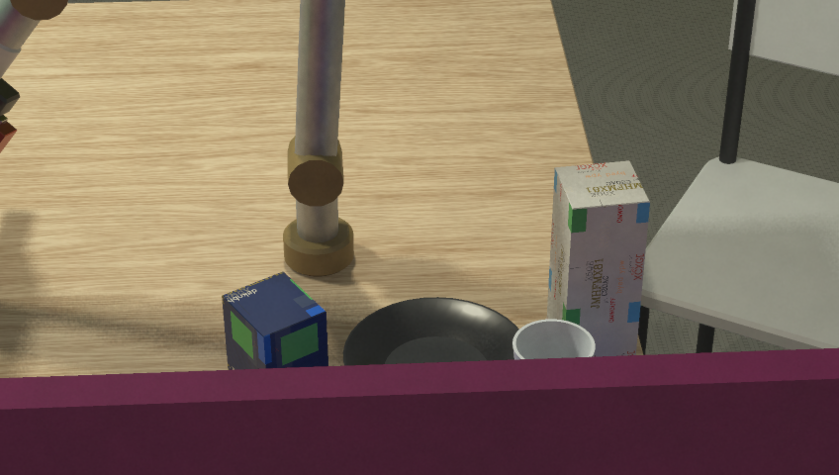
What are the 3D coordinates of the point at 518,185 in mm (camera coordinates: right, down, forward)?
(112, -59, 1904)

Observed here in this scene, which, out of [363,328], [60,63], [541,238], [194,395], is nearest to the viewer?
[194,395]

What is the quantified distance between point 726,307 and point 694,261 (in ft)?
0.381

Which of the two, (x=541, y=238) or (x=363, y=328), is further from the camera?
(x=541, y=238)

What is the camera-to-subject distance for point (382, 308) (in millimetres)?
1678

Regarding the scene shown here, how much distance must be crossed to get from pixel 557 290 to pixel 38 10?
56.0cm

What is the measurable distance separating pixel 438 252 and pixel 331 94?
23.6cm

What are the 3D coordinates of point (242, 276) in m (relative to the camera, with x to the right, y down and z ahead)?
(-0.184, 0.041, 1.763)

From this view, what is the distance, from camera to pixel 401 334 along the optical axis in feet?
5.474

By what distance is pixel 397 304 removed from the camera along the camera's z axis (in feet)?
5.523

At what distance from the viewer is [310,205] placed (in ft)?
5.623

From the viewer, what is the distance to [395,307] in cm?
168.1

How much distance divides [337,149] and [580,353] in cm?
35.1

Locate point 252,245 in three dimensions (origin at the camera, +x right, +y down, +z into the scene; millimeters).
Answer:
(-178, 9, 1808)

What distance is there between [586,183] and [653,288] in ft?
3.062

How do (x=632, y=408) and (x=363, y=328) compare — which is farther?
(x=363, y=328)

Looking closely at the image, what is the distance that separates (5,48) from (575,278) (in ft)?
1.921

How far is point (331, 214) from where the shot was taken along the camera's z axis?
1.740m

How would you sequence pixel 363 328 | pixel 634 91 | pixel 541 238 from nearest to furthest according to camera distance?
pixel 363 328
pixel 541 238
pixel 634 91

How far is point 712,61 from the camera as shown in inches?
155.77

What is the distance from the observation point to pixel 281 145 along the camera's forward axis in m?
1.973

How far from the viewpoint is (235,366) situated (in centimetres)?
157.6
